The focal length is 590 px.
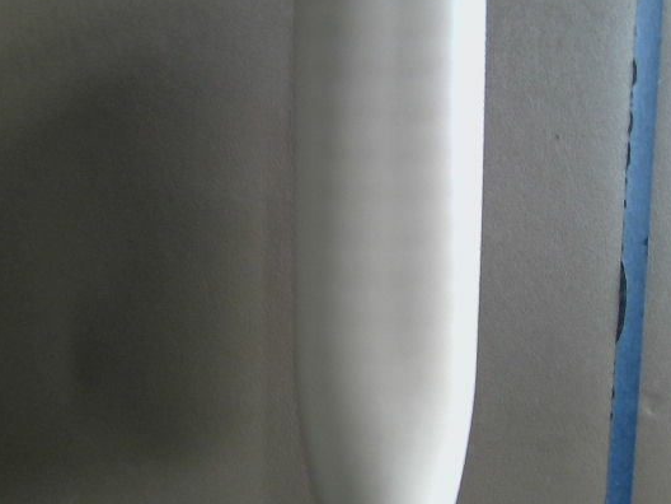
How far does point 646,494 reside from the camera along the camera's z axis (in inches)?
8.60

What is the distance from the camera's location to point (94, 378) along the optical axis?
19.0cm

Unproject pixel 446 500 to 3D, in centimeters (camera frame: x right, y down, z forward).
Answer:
(2.1, 4.7, 11.1)

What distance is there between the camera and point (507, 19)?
209 millimetres

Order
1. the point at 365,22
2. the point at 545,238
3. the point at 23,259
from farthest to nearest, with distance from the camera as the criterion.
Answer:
the point at 545,238, the point at 23,259, the point at 365,22

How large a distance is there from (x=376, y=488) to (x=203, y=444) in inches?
4.21

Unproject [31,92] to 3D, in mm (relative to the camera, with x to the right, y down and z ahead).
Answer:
(-97, -51, 186)

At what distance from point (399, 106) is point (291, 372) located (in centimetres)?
12.0

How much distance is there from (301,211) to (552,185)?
0.433 ft

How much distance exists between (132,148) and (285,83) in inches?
2.14

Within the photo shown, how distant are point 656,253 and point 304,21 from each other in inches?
6.71

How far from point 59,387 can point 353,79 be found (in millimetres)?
147

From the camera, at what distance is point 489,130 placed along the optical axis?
20.8cm

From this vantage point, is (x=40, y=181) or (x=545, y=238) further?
(x=545, y=238)

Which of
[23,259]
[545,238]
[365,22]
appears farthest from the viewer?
[545,238]

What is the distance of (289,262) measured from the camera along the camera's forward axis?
0.651 feet

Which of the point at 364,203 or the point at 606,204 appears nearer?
the point at 364,203

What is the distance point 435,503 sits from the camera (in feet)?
0.353

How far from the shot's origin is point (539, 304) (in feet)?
0.694

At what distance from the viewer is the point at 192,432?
0.638 ft

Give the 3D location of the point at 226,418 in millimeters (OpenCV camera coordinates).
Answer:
(-37, 56, 196)

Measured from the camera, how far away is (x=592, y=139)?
214mm
